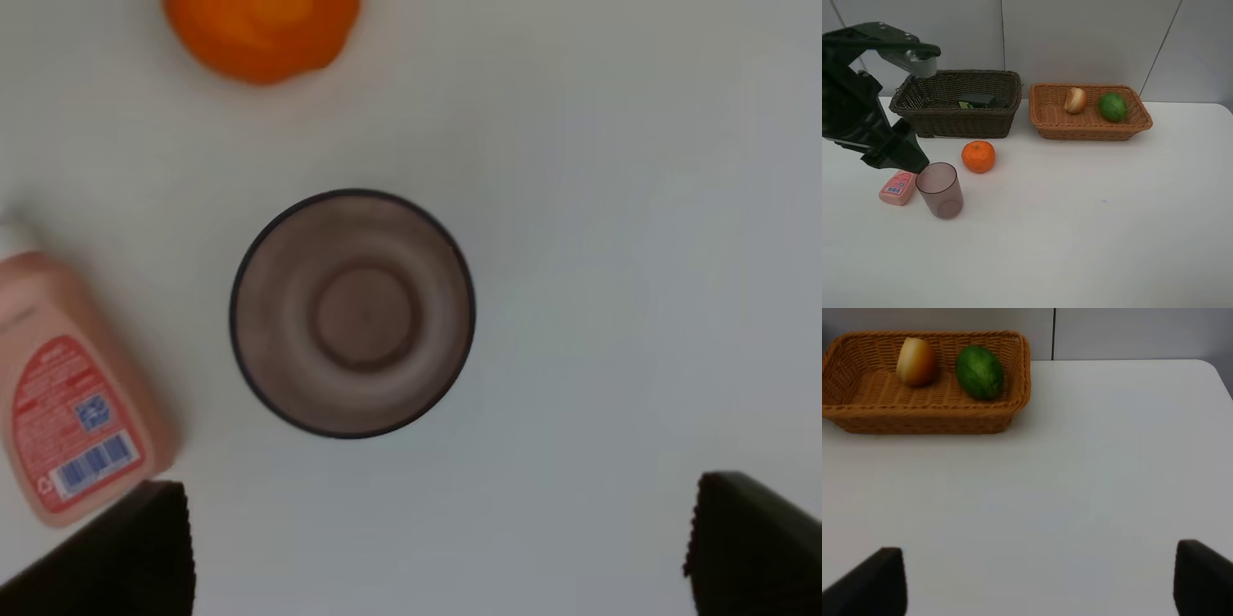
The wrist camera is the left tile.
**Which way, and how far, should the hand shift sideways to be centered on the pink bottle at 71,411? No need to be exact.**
Left 127 mm

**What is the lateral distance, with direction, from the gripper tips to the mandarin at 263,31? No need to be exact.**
Left 55 mm

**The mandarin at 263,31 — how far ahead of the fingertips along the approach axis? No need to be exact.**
About 184 mm

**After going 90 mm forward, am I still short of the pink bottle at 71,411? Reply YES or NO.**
YES

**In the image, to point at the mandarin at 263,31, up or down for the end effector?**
Up

